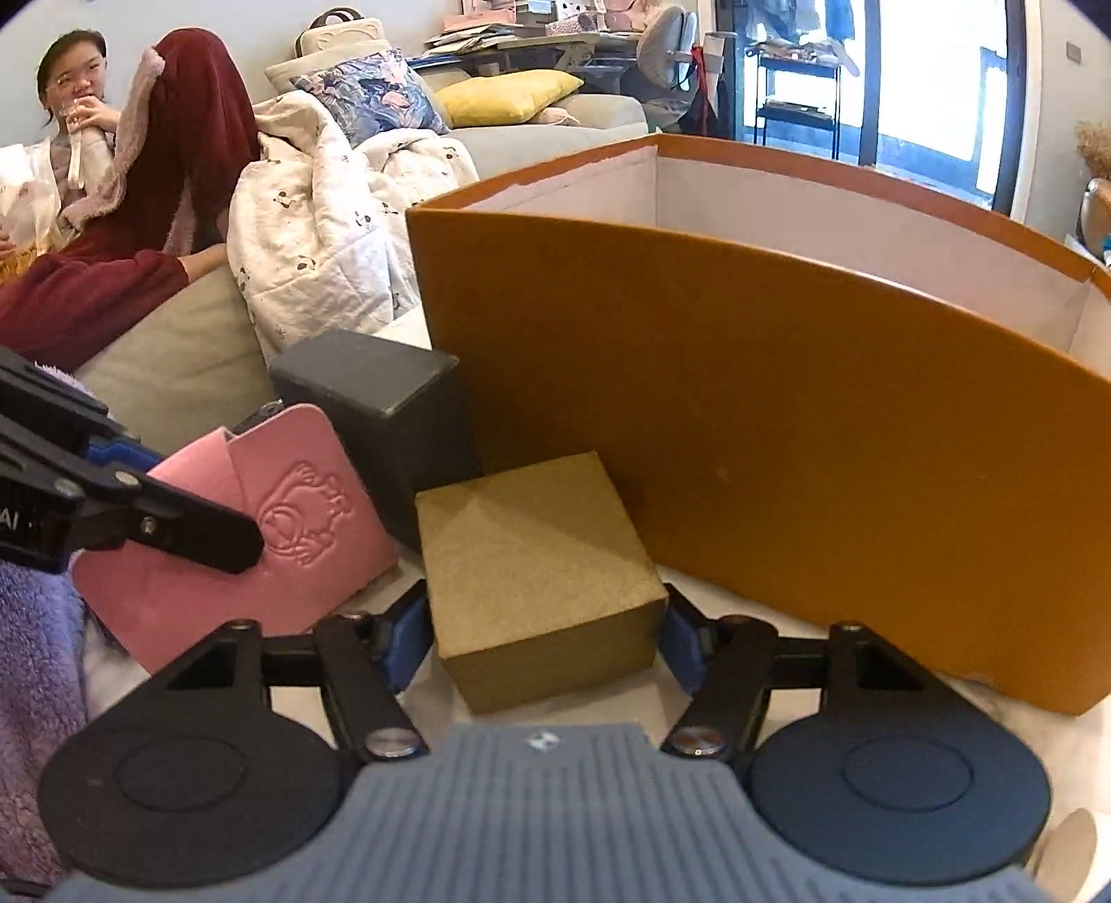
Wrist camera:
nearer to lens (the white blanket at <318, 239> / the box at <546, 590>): box
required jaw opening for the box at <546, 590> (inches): 2.0
